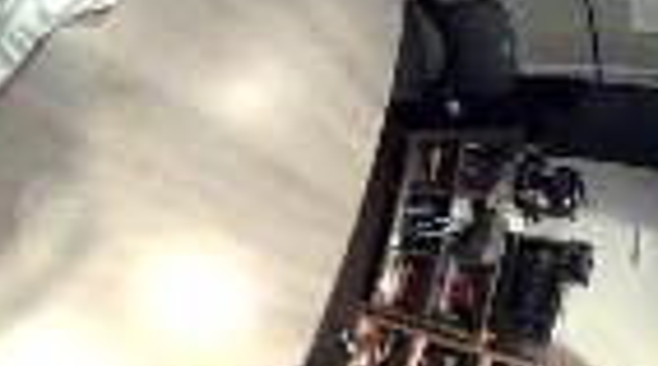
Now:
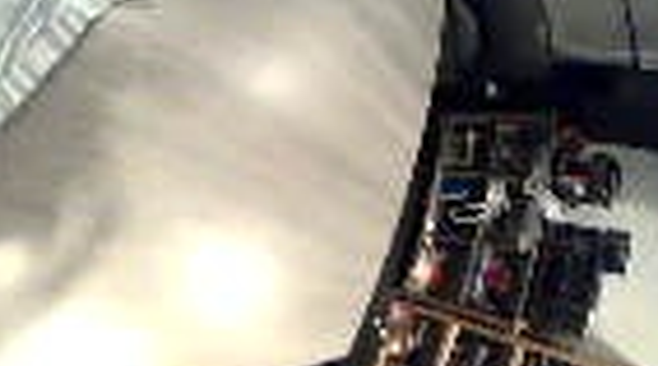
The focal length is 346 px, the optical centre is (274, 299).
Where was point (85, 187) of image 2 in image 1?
[37, 199]
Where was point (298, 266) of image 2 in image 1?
[250, 277]
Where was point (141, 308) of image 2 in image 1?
[91, 317]
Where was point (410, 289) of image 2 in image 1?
[377, 303]
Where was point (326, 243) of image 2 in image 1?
[279, 255]
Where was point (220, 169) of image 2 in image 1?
[170, 182]
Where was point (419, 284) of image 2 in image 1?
[386, 298]
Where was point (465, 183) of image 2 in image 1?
[430, 198]
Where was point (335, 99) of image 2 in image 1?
[288, 115]
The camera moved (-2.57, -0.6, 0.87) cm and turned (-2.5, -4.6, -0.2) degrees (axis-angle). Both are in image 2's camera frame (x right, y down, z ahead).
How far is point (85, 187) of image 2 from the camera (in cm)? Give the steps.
Match in image 1: (37, 199)
Lens distortion: too large to triangulate
Depth by eye: about 26.7 cm
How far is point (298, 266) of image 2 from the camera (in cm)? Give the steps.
Match in image 1: (250, 277)
Lens distortion: small
Without the rotation = (250, 277) rotated by (2.5, 4.6, 0.2) degrees = (278, 262)
Parallax in x = 278 - 298 = -20 px
Pixels from centre = 278 - 274 = 4 px
Depth = (focal length * move right - pixels from centre * move ahead) / parallax = (346 * (-2.57) - 4 * 0.87) / (-20) = (-889.22 - 3.48) / (-20) = -892.7 / (-20) = 44.6 cm
